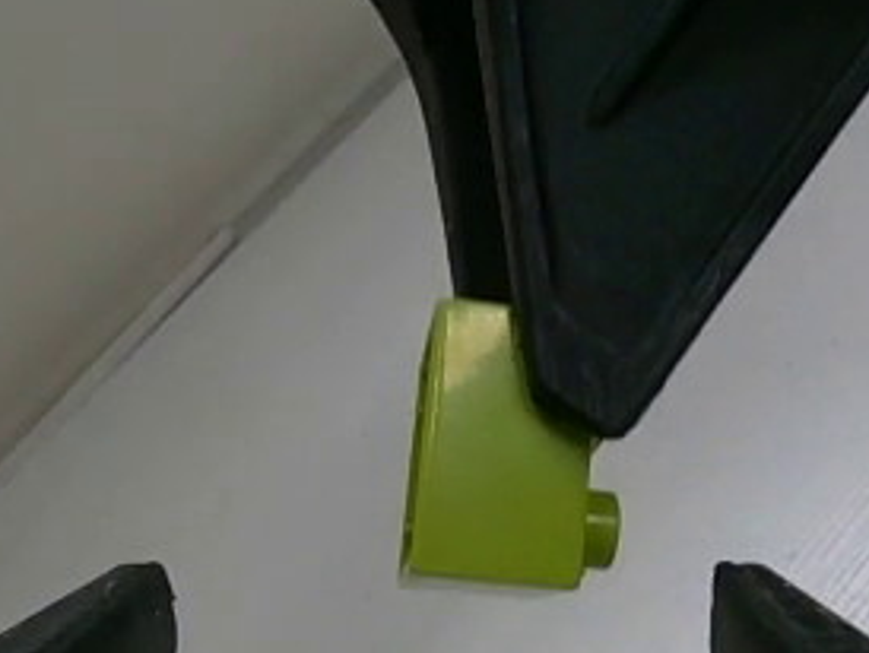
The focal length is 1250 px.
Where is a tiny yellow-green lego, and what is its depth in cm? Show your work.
Location: (505, 508)
Edge pixels: (415, 435), (592, 453)
Span in pixels = √((592 - 415)² + (453 - 435)²) = 178 px
Real span ≈ 2.0 cm
Distance = focal length × real span / span in pixels = 1250 × 2.0 / 178 = 14.0 cm
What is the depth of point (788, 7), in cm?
14.3
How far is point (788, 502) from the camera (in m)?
0.457
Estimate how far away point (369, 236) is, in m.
0.603
